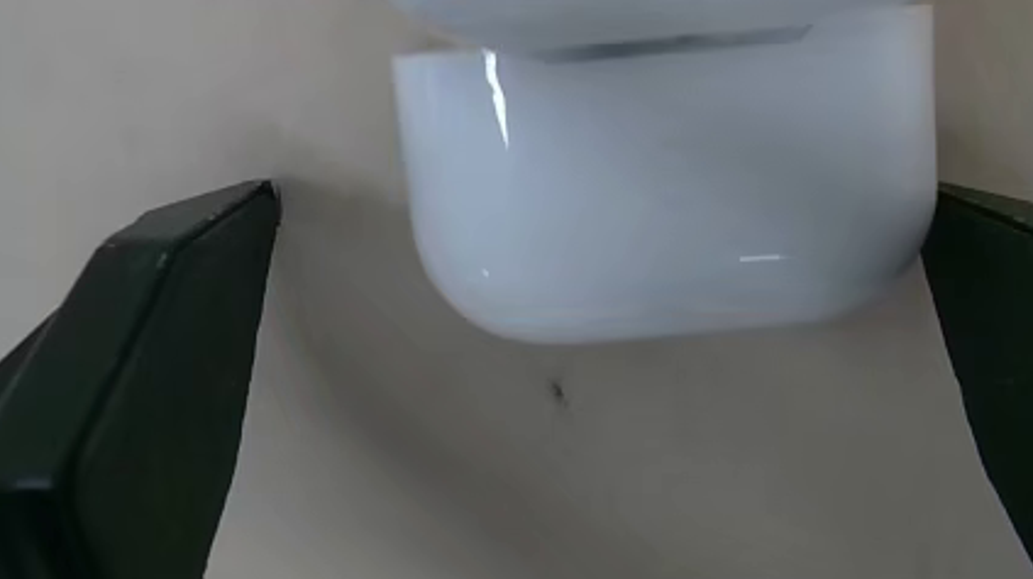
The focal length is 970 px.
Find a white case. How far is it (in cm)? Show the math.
Location: (665, 189)
Opposite edges: (397, 82), (929, 26)
Size in pixels = √((929 − 397)² + (82 − 26)²) = 535 px
True size ≈ 4.8 cm
Depth = focal length × true size / size in pixels = 970 × 4.8 / 535 = 8.7 cm
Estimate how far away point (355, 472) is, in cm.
10.0
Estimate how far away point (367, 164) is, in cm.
9.8
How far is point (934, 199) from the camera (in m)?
0.09
